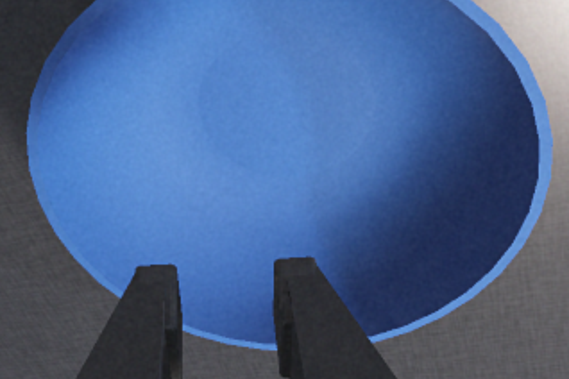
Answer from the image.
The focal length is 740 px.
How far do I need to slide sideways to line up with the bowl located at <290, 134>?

Right by 24mm.

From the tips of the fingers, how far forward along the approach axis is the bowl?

86mm.

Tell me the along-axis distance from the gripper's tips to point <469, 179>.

60mm.

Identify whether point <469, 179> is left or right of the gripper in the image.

Right.

